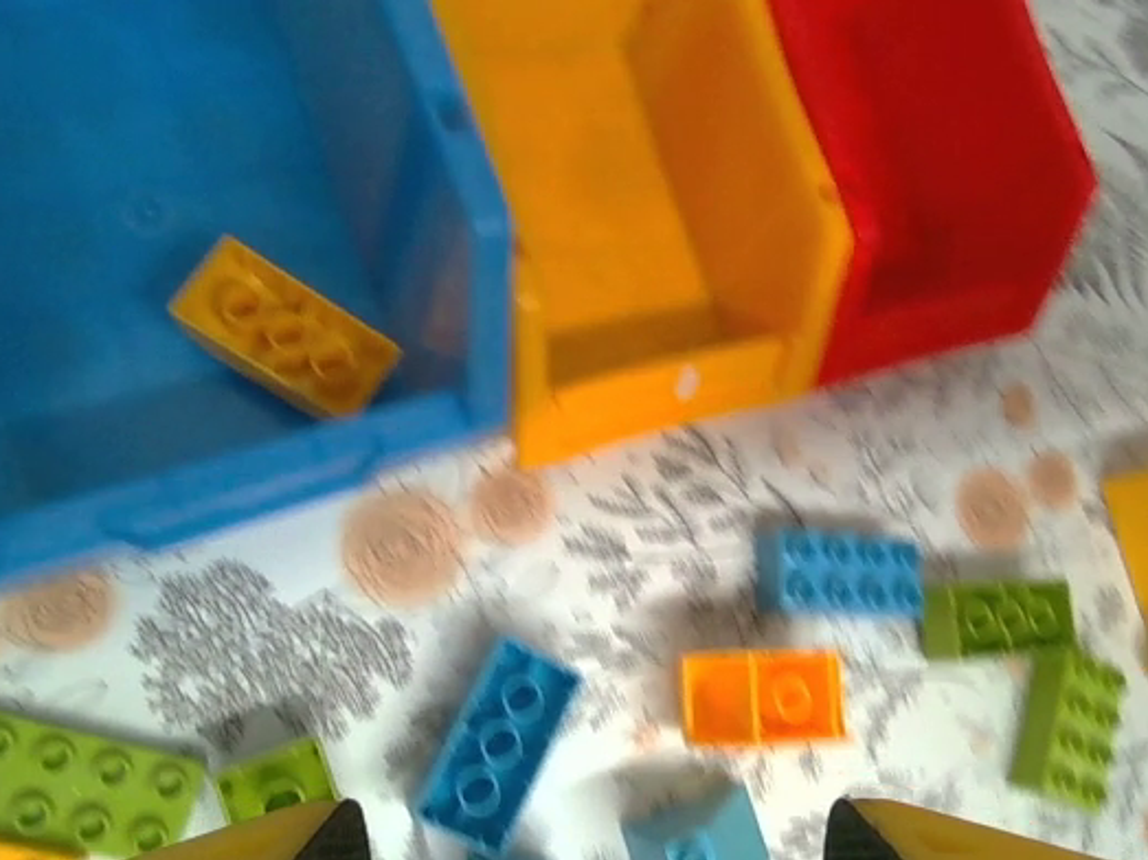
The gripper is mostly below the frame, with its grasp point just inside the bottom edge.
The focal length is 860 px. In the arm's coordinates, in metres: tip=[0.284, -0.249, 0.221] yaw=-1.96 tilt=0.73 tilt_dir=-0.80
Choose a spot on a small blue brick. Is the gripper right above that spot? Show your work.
Small blue brick: at (488, 766)
Spot straight below the gripper: (386, 753)
Offset right in the image ≈ 0.031 m
Offset up in the image ≈ -0.004 m
Image right, in the arm's axes = (cos(yaw), sin(yaw)) = (cos(-1.96), sin(-1.96)) = (-0.379, -0.925)
Image up, in the arm's axes = (-sin(yaw), cos(yaw)) = (0.925, -0.379)
Move = offset right × image right + offset up × image up = 0.031 × (-0.379, -0.925) + (-0.004) × (0.925, -0.379) = (-0.015, -0.027) m
Target = tip + move = (0.284, -0.249) + (-0.015, -0.027) = (0.269, -0.276) m
Distance to move = √((-0.015)² + (-0.027)²) = 0.031 m
Lined up (within 0.02 m)? 0.031 ≥ 0.02, so no
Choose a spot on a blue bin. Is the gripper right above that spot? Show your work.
Blue bin: at (69, 148)
Spot straight below the gripper: (386, 753)
Offset right in the image ≈ -0.111 m
Offset up in the image ≈ 0.198 m
Image right, in the arm's axes = (cos(yaw), sin(yaw)) = (cos(-1.96), sin(-1.96)) = (-0.379, -0.925)
Image up, in the arm's axes = (-sin(yaw), cos(yaw)) = (0.925, -0.379)
Move = offset right × image right + offset up × image up = -0.111 × (-0.379, -0.925) + 0.198 × (0.925, -0.379) = (0.225, 0.028) m
Target = tip + move = (0.284, -0.249) + (0.225, 0.028) = (0.509, -0.221) m
Distance to move = √(0.225² + 0.028²) = 0.227 m
Lined up (within 0.02 m)? 0.227 ≥ 0.02, so no
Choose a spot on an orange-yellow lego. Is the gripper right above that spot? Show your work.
Orange-yellow lego: at (257, 319)
Spot straight below the gripper: (386, 753)
Offset right in the image ≈ -0.048 m
Offset up in the image ≈ 0.136 m
Image right, in the arm's axes = (cos(yaw), sin(yaw)) = (cos(-1.96), sin(-1.96)) = (-0.379, -0.925)
Image up, in the arm's axes = (-sin(yaw), cos(yaw)) = (0.925, -0.379)
Move = offset right × image right + offset up × image up = -0.048 × (-0.379, -0.925) + 0.136 × (0.925, -0.379) = (0.144, -0.007) m
Target = tip + move = (0.284, -0.249) + (0.144, -0.007) = (0.428, -0.256) m
Distance to move = √(0.144² + (-0.007)²) = 0.144 m
Lined up (within 0.02 m)? 0.144 ≥ 0.02, so no
